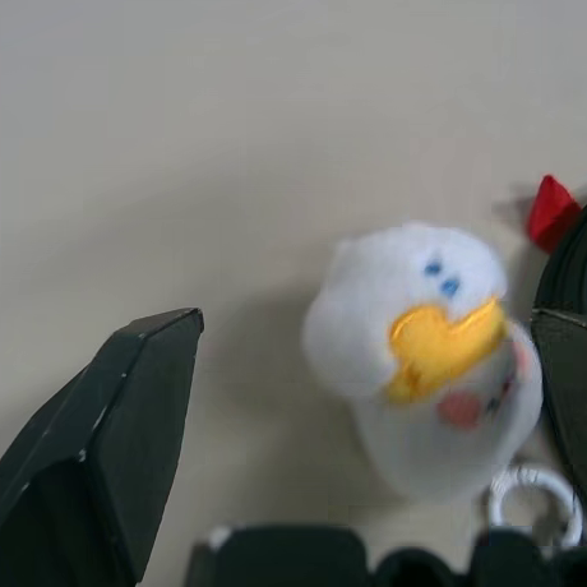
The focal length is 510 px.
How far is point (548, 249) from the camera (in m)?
0.173
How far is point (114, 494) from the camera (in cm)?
6.2
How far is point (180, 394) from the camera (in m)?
0.090
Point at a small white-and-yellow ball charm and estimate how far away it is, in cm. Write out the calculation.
Position in the image: (423, 356)
Edges: (373, 233), (476, 493)
Apparent span = √((476 - 373)² + (493 - 233)²) = 280 px
Actual span ≈ 6.8 cm
Distance from the camera = focal length · actual span / apparent span = 510 · 6.8 / 280 = 12.4 cm
